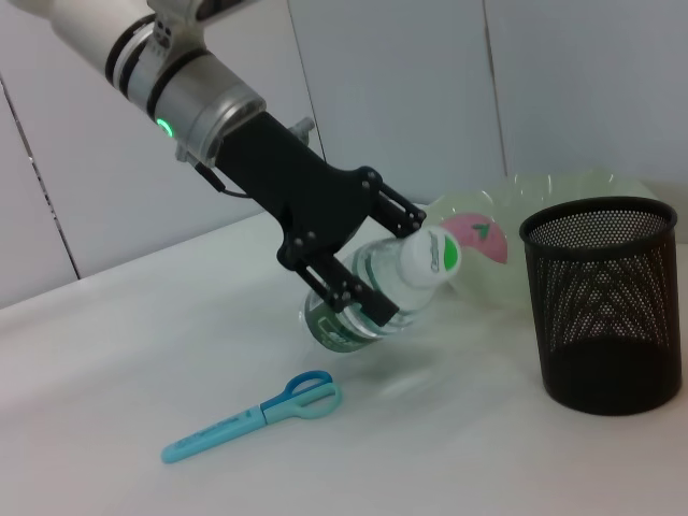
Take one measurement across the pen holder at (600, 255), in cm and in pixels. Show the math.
Physical span ≈ 12.8 cm
Edges: (597, 198), (604, 414)
Span in the image = √((604 - 597)² + (414 - 198)²) = 216 px
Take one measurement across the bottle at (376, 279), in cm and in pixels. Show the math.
Physical span ≈ 5.8 cm
Edges: (353, 254), (414, 320)
Span in the image = √((414 - 353)² + (320 - 254)²) = 90 px
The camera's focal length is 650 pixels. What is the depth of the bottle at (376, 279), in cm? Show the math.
Depth = focal length × physical span / span in the image = 650 × 5.8 / 90 = 41.9 cm
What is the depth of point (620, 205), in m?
0.39
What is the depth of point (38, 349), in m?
0.67
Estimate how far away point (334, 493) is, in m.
0.36
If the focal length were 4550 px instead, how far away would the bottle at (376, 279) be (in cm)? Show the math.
Depth = focal length × physical span / span in the image = 4550 × 5.8 / 90 = 293.2 cm
